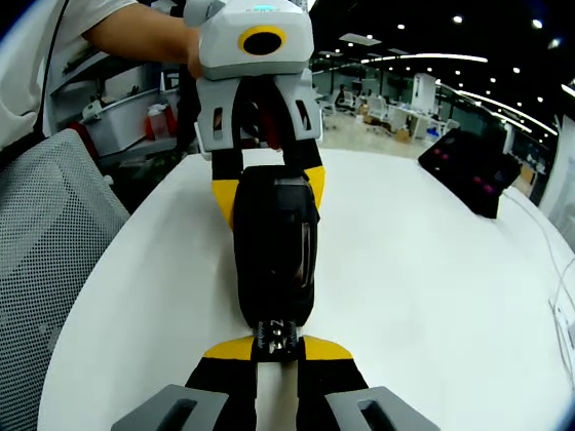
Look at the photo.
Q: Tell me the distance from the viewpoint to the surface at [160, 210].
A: 245 millimeters.
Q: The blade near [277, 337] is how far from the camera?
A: 111 millimeters.
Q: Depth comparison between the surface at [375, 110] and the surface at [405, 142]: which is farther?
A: The surface at [375, 110].
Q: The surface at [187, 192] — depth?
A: 286 millimeters.
